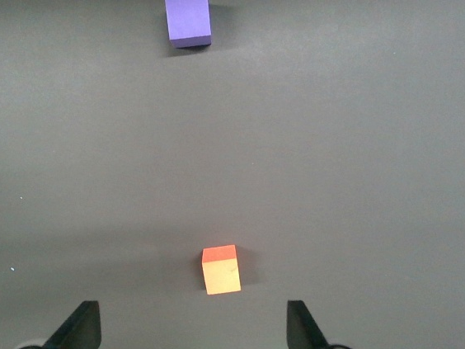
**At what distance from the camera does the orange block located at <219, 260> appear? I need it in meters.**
0.552 meters

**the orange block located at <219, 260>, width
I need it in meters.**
0.061 meters

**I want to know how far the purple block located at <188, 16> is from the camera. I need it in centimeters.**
45.7 centimeters

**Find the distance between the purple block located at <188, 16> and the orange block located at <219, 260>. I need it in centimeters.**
38.5 centimeters

